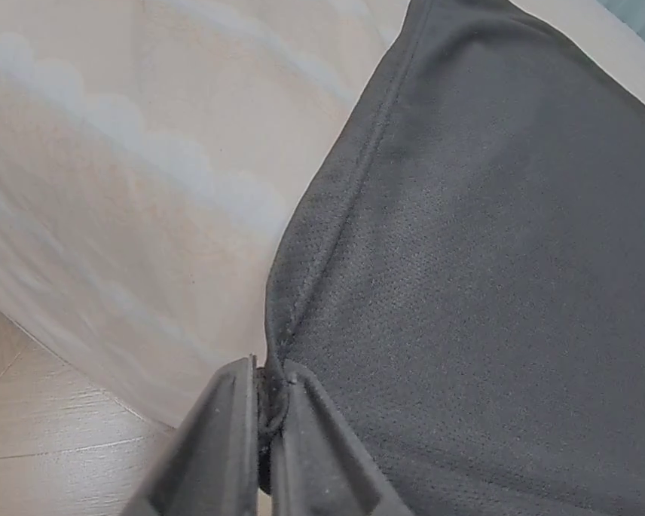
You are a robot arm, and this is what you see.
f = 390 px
How far away from the viewer does pixel (61, 74) sit, in metres?

0.114 metres.

Of pixel (248, 238) and pixel (434, 160), is the latter farther from the camera? (Y/N)

Y.

Distance, pixel (94, 296) to pixel (35, 301), in metres?

0.107 metres.

Of the two, pixel (35, 301) and pixel (215, 339), which one is farther back?

Pixel (35, 301).

